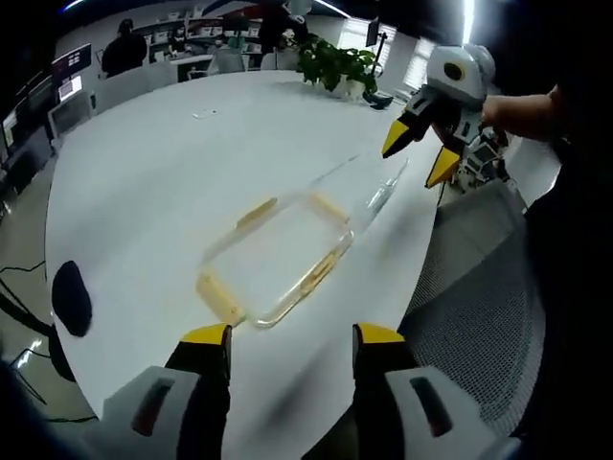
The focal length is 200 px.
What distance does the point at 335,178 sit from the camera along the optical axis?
0.336 meters

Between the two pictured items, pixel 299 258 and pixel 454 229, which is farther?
pixel 454 229

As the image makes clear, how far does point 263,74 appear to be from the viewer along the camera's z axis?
0.897 metres

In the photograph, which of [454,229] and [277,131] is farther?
[277,131]

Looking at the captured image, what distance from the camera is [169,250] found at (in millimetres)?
199

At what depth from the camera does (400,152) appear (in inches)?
19.62

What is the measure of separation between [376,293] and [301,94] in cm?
76.7

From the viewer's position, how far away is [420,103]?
180 mm

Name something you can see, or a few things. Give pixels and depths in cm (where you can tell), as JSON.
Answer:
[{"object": "clear lid", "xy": [369, 192]}, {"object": "white table", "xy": [144, 163], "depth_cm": 28.0}, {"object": "mesh chair", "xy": [479, 287]}]

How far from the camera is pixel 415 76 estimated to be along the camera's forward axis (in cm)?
340.1

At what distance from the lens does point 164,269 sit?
18.5 centimetres

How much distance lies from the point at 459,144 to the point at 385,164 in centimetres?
27.9

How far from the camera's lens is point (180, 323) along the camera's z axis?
0.516 feet

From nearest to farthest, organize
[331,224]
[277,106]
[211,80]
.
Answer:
[331,224] < [277,106] < [211,80]

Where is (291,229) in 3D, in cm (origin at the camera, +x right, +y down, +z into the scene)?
(-1.2, -0.3, 25.2)

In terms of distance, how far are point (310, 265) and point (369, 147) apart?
1.249 feet

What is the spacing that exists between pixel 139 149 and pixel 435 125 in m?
0.540

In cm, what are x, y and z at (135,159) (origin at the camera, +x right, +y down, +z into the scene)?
(-32.9, -14.4, 28.3)
